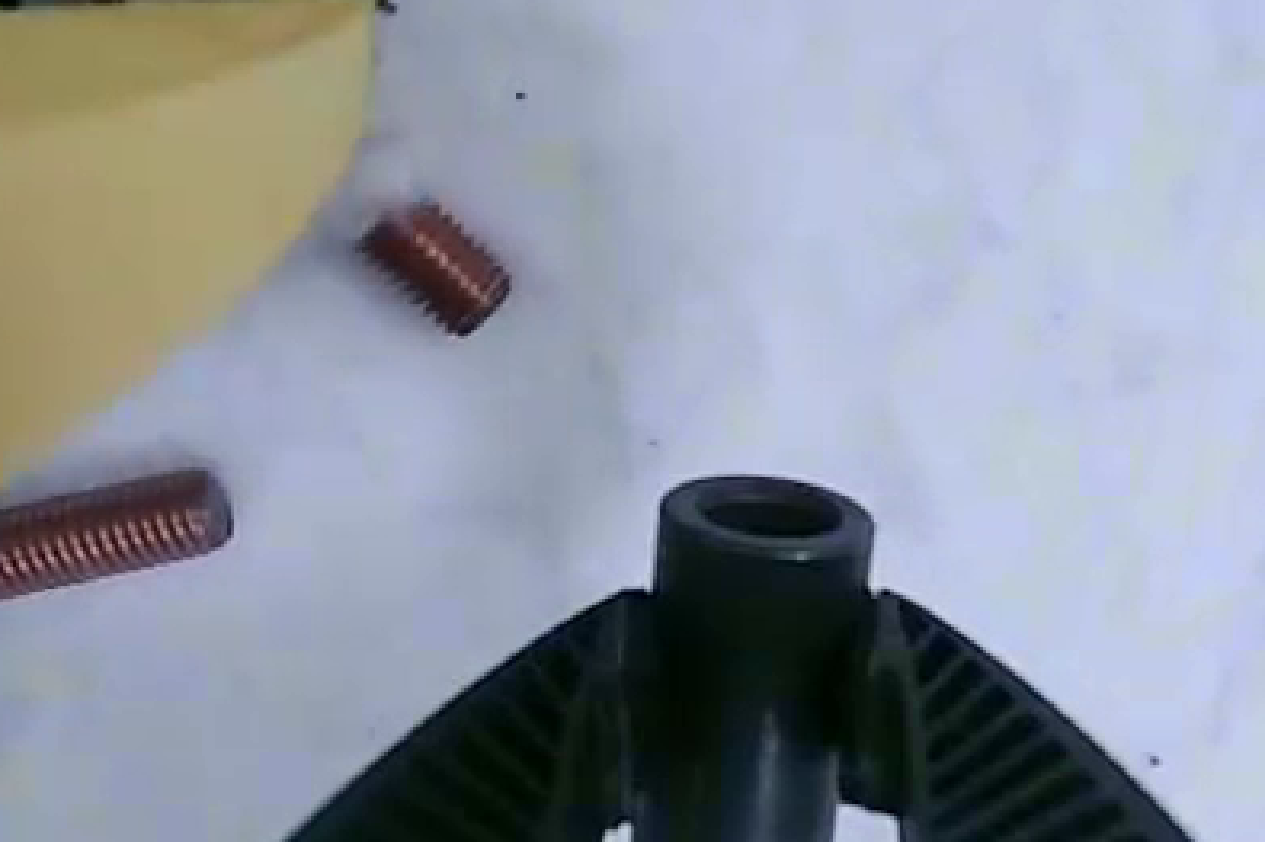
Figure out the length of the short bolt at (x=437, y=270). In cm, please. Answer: It's about 1.4 centimeters long.
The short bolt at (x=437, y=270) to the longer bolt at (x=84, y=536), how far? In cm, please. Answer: 4.7 centimeters
